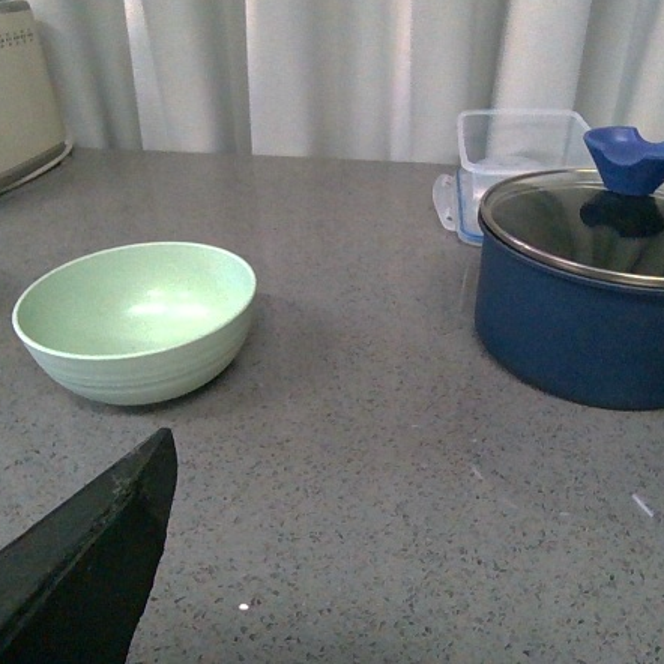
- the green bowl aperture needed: 11.9 centimeters
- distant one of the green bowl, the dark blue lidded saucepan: the green bowl
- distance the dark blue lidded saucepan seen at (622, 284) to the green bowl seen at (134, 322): 30.4 centimeters
